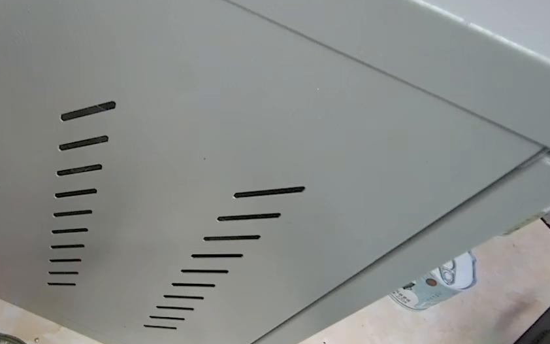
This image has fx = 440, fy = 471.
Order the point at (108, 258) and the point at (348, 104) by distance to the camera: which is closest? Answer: The point at (348, 104)
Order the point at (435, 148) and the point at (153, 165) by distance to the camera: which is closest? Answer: The point at (435, 148)
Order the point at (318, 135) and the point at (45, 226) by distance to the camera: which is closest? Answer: The point at (318, 135)
